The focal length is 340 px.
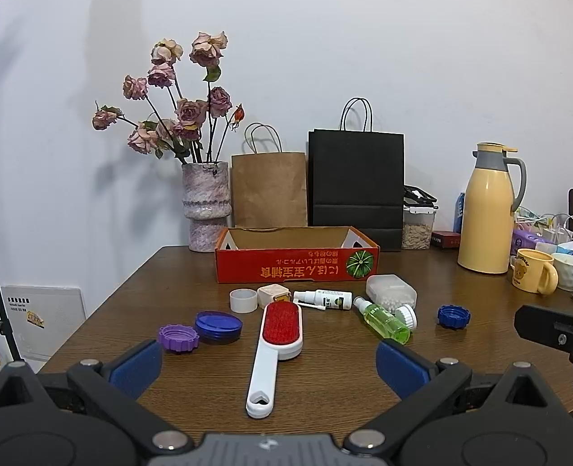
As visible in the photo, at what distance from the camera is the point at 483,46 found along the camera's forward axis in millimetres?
900

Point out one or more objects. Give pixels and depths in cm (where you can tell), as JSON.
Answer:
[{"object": "white spray bottle", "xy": [324, 299], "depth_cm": 53.3}, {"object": "small cream box", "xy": [273, 294], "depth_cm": 52.2}, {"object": "red cardboard box", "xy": [297, 265], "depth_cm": 65.1}, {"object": "purple lid", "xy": [178, 338], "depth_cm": 39.6}, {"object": "white ring", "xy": [243, 301]}, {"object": "red-and-white lint brush", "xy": [277, 348], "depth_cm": 37.9}]

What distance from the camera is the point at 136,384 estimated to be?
4.15 inches

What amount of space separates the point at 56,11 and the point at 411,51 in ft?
3.992

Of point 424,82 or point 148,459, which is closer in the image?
point 148,459

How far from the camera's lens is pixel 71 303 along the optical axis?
3.256ft

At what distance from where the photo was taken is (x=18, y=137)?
34.18 inches

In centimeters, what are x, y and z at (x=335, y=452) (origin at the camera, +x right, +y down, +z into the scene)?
(1.0, 4.1, 5.3)

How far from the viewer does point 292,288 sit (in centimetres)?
63.0

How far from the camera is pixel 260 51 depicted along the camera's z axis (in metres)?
0.882

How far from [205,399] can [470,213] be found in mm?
710

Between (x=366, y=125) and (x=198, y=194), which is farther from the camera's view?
(x=366, y=125)

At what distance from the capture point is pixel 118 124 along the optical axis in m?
0.899

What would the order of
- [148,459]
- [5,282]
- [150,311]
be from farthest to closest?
[5,282] > [150,311] > [148,459]

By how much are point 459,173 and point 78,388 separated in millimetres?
1138

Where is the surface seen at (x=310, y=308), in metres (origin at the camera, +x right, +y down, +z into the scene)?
(0.040, 0.123, 0.538)

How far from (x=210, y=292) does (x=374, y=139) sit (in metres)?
0.574

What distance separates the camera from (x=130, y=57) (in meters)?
0.856
